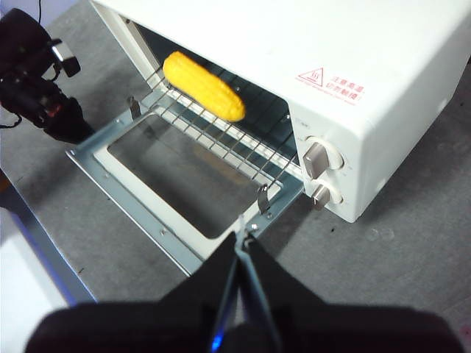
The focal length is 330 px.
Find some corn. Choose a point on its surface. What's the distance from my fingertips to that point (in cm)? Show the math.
Where the fingertips would meet: at (241, 239), depth ≈ 13.4 cm
Corn: at (202, 87), depth ≈ 37.7 cm
Forward = object depth - fingertip depth = 37.7 - 13.4 = 24.3 cm
Right of the fingertips ≈ -4.4 cm
Down from the fingertips ≈ -12.6 cm
Distance = √(forward² + right² + down²) = √(24.3² + (-4.4)² + (-12.6)²) = 27.7 cm
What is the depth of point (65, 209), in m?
0.506
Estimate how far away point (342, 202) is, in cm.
33.0
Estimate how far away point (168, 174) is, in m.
0.490
